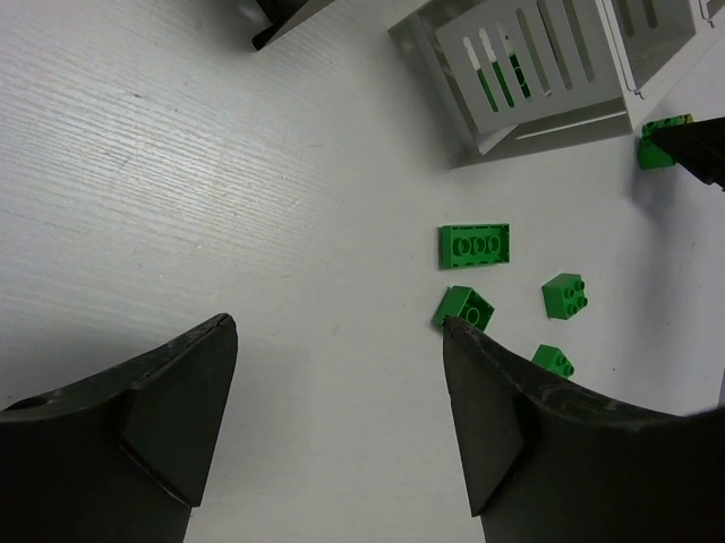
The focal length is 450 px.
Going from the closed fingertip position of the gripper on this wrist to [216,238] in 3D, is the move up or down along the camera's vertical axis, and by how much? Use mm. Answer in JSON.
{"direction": "up", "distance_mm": 38}

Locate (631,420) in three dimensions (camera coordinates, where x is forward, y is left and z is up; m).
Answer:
(0.062, -0.039, -0.020)

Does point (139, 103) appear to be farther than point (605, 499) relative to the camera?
Yes

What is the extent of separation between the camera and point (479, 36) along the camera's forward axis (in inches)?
10.34

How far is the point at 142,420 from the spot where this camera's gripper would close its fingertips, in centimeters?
7.5

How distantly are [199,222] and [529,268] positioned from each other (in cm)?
28.0

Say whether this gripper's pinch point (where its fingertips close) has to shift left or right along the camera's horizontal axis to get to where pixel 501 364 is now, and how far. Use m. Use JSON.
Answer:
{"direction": "right", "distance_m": 0.038}

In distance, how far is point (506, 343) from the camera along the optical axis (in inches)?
14.94

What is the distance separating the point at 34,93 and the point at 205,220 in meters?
0.09

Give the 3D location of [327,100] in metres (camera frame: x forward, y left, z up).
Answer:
(0.277, 0.016, 0.110)

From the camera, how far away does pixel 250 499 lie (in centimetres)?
26.7

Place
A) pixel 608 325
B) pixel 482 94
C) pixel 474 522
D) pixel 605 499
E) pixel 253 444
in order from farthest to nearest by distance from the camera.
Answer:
pixel 608 325 → pixel 474 522 → pixel 482 94 → pixel 253 444 → pixel 605 499

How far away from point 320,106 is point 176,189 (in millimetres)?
102

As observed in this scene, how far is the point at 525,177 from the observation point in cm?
37.8

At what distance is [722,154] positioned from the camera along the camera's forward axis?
40.3cm

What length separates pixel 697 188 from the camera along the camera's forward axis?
0.55 meters

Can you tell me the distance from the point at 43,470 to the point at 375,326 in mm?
255

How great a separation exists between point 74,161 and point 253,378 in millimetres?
147

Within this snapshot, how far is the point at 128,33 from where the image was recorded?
8.56 inches

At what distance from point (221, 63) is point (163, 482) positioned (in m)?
0.22

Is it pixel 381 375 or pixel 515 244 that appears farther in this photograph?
pixel 515 244

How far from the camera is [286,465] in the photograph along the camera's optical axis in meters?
0.28

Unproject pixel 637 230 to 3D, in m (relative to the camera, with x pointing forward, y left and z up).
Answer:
(0.480, -0.308, 0.050)

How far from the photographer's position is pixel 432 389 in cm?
33.8

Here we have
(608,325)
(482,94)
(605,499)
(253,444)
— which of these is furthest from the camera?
(608,325)

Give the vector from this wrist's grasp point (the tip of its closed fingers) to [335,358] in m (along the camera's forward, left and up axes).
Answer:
(0.142, 0.007, -0.037)

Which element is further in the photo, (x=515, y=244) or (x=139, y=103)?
(x=515, y=244)
